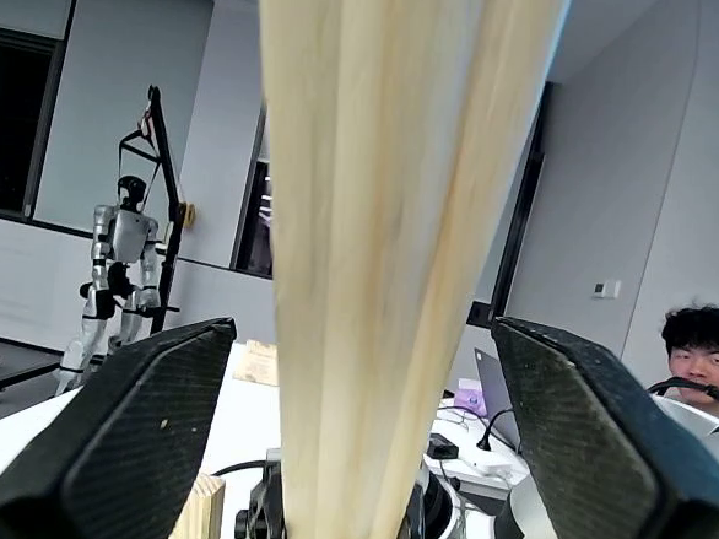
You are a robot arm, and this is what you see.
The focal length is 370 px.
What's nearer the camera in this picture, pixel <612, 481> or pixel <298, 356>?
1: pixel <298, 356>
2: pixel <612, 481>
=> 2
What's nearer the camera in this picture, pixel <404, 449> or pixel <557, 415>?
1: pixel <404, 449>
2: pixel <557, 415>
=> 2
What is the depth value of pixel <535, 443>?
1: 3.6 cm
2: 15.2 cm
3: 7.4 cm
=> 3
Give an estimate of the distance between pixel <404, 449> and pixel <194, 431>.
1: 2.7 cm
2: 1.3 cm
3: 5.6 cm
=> 3
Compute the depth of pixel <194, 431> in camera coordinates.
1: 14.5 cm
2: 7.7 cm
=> 2
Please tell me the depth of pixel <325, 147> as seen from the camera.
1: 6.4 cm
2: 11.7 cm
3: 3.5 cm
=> 1
